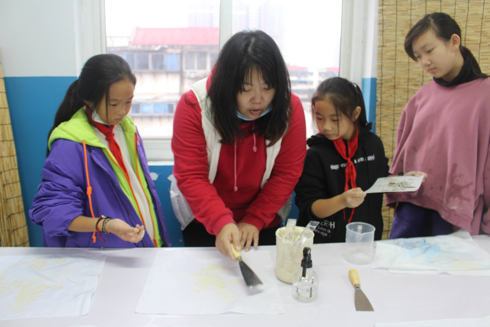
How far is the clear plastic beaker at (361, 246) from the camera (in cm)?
105.7
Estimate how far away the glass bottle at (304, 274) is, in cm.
84.6
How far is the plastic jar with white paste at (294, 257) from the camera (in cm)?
91.4
